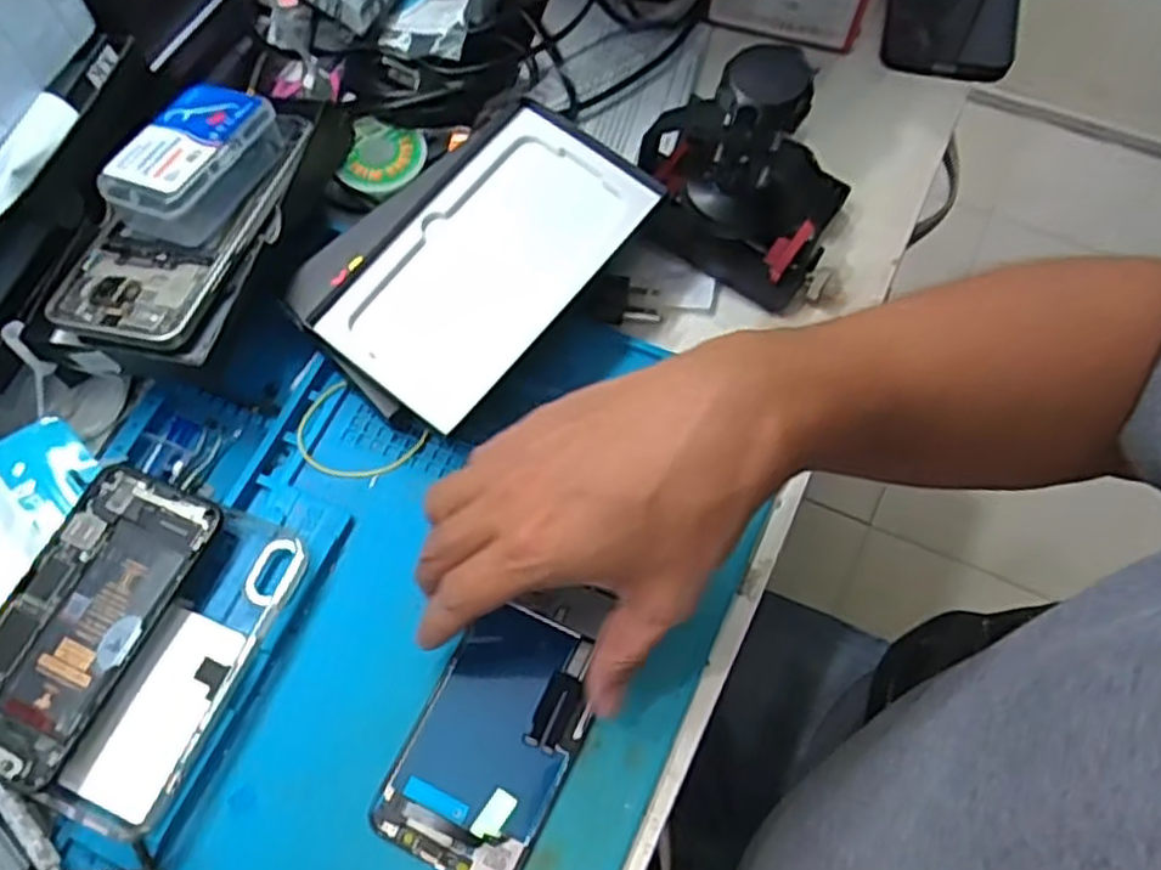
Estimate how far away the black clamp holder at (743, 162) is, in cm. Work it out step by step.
Opposite edges: (769, 43), (769, 314)
Actual size ≈ 13.6 cm
Apparent size = 314 - 43 = 271 px
Focal length ≈ 840 px
Distance = focal length · actual size / apparent size = 840 · 13.6 / 271 = 42.2 cm
